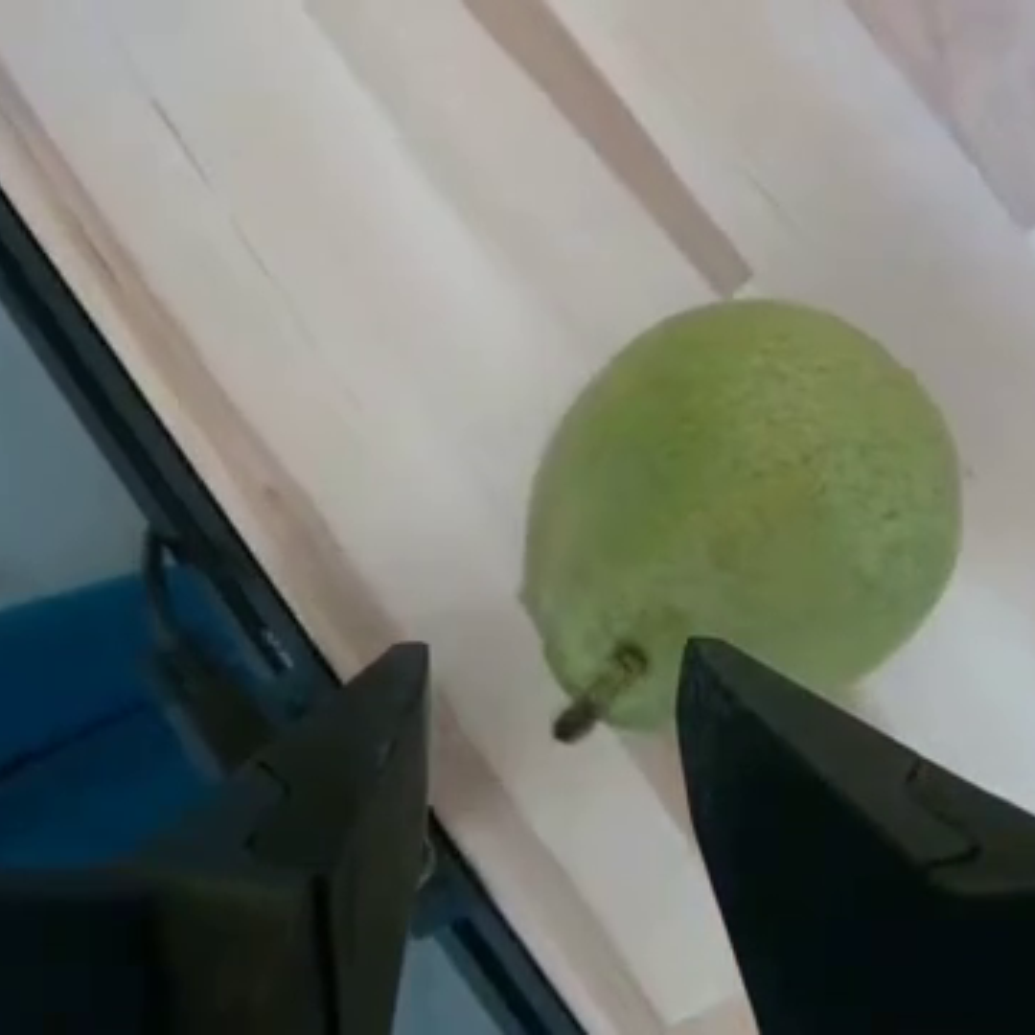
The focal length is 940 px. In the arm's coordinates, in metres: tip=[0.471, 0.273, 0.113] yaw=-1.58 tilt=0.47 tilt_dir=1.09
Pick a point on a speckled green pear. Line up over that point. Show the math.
Speckled green pear: pixel (746, 518)
Going straight down, the gripper lands at: (606, 640)
Offset right in the picture: about 0.015 m
Offset up in the picture: about 0.015 m
Picture right, in the arm's axes = (cos(yaw), sin(yaw)) = (cos(-1.58), sin(-1.58)) = (-0.009, -1.000)
Picture up, in the arm's axes = (-sin(yaw), cos(yaw)) = (1.000, -0.009)
Move = offset right * picture right + offset up * picture up = 0.015 * (-0.009, -1.000) + 0.015 * (1.000, -0.009) = (0.015, -0.015) m
Goal = tip + move = (0.471, 0.273) + (0.015, -0.015) = (0.486, 0.258) m
Length of the move = sqrt(0.015^2 + (-0.015)^2) = 0.021 m
Lined up before the move (within 0.02 m)? 0.021 >= 0.02, so no
